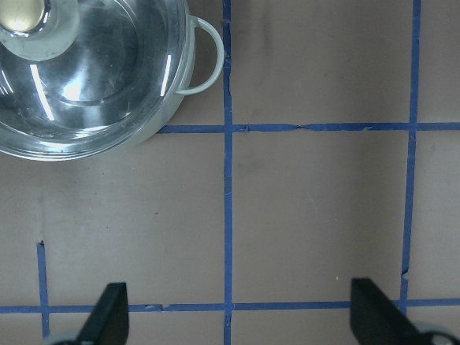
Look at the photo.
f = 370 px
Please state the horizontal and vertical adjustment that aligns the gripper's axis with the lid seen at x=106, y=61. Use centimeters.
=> Left by 12.5 cm, then up by 13.3 cm.
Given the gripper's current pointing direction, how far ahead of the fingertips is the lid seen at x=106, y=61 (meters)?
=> About 0.255 m.
